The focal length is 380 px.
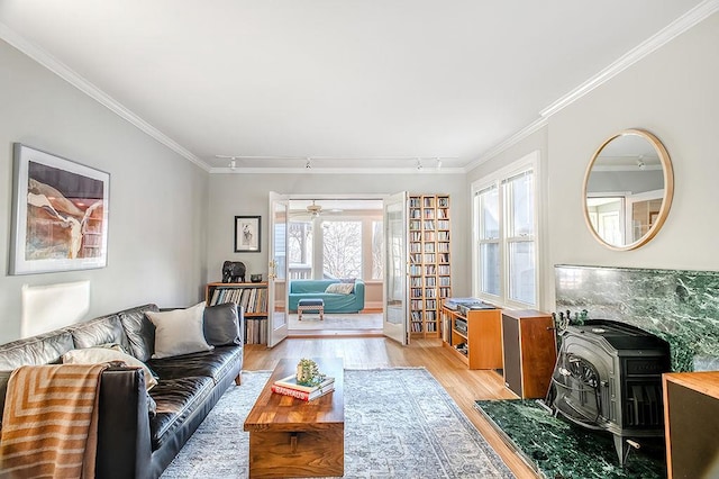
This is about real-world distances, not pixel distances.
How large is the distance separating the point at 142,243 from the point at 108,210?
2.11 ft

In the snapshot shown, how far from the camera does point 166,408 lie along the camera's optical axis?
2174 millimetres

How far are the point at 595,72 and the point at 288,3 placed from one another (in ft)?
7.25

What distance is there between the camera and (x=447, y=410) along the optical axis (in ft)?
10.0

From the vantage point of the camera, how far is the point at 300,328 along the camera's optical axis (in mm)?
6535

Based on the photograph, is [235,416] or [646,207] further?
[235,416]

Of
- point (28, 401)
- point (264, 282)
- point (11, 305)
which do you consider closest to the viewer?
point (28, 401)

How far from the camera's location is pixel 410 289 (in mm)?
5684

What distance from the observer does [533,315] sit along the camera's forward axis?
3406mm

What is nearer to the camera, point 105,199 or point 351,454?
point 351,454

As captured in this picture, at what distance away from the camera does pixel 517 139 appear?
422cm

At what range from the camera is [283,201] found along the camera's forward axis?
18.2 ft

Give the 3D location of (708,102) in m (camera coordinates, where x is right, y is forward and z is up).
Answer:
(1.86, 2.01, 0.73)

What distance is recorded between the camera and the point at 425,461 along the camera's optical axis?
234cm

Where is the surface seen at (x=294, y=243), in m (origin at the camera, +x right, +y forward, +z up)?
(-1.58, 9.23, -0.10)

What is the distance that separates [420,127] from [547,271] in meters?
1.92

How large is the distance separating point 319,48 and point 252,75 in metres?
0.64

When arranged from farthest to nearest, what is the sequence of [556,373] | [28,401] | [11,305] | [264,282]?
[264,282]
[556,373]
[11,305]
[28,401]

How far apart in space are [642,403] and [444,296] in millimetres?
3577

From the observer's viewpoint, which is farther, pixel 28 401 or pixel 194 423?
pixel 194 423

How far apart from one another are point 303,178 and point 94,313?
3.39 m

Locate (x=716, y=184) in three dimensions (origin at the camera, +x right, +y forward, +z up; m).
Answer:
(1.87, 1.97, 0.29)

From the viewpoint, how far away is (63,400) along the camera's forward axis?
1.69 m
